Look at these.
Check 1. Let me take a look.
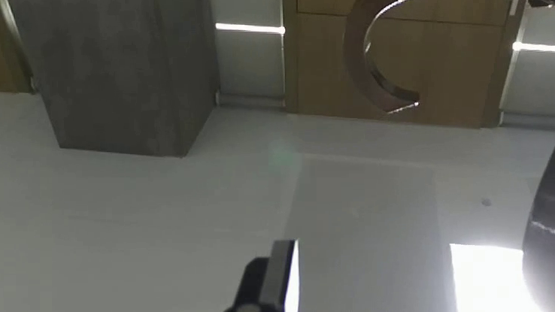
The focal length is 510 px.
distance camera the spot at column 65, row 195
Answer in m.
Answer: Roughly 2.15 m.
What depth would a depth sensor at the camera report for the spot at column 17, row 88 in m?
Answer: Roughly 2.90 m.
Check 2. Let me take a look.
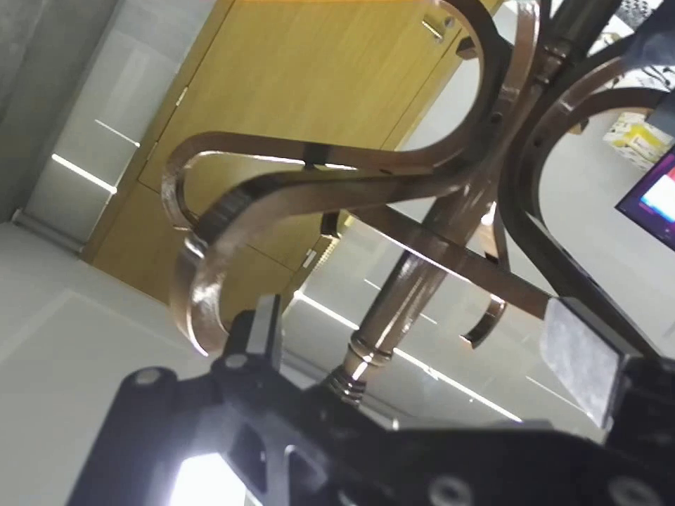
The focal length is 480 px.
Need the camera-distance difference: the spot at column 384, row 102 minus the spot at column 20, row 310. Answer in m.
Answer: Roughly 0.47 m.
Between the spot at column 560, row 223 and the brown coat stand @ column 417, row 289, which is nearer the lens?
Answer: The brown coat stand @ column 417, row 289.
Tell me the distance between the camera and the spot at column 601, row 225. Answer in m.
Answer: Roughly 2.70 m.
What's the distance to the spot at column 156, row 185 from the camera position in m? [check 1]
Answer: Roughly 2.19 m.
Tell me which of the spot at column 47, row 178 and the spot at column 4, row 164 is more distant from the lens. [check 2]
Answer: The spot at column 47, row 178.
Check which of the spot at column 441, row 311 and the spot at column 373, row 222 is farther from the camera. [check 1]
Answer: The spot at column 373, row 222.
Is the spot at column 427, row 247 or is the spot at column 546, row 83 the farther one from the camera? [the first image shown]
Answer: The spot at column 546, row 83.
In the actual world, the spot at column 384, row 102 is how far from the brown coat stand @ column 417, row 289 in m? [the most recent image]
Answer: Roughly 2.04 m.
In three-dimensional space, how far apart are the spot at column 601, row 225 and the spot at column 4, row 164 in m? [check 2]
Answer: Roughly 2.95 m.
